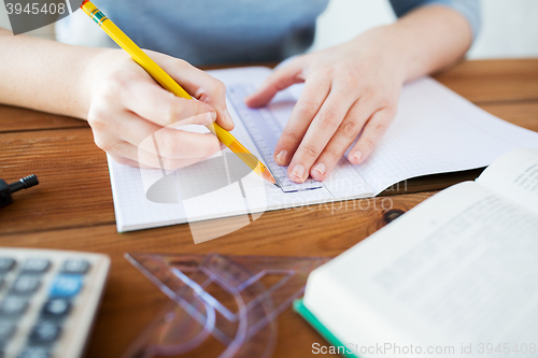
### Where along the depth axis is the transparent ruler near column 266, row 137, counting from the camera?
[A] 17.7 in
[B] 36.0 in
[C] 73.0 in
A

